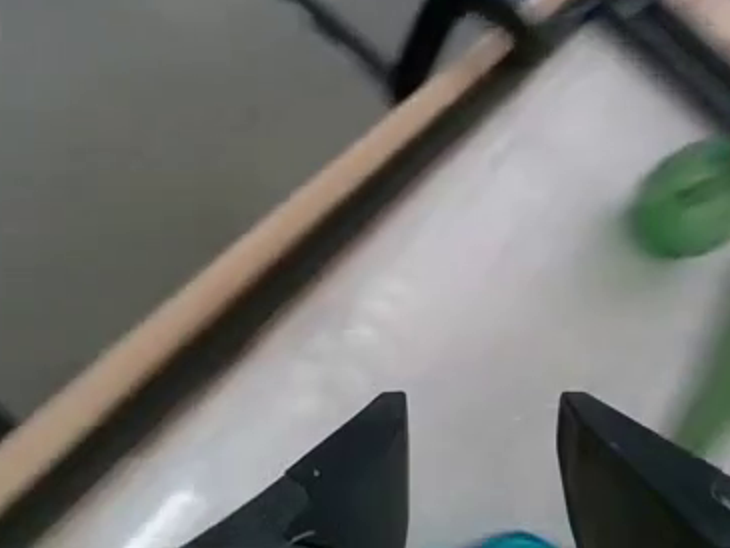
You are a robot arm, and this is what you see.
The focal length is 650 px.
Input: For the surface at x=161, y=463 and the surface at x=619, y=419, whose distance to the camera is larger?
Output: the surface at x=161, y=463
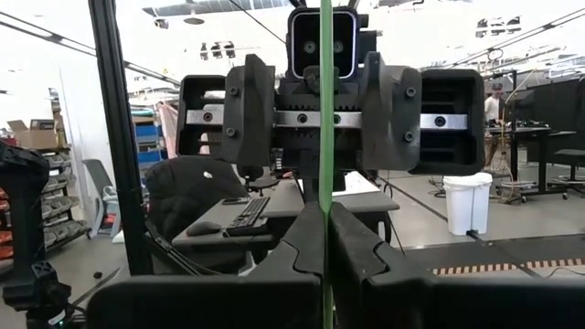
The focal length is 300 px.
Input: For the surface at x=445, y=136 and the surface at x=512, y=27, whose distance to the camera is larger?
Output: the surface at x=512, y=27
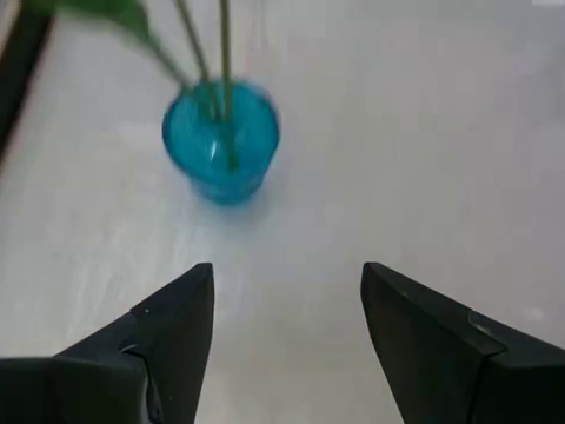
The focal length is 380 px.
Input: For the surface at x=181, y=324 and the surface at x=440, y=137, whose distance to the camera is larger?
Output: the surface at x=440, y=137
